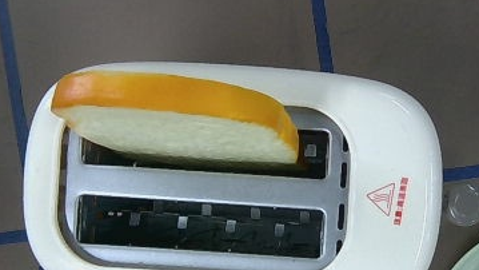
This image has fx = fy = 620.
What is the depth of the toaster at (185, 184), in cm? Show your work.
Physical span ≈ 21.8 cm
Edges: (24, 175), (441, 200)
Span in pixels = √((441 - 24)² + (200 - 175)²) = 418 px
Depth = focal length × physical span / span in pixels = 620 × 21.8 / 418 = 32.3 cm
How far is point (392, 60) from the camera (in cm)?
47.8
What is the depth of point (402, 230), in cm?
32.0
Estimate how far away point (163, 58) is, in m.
0.48
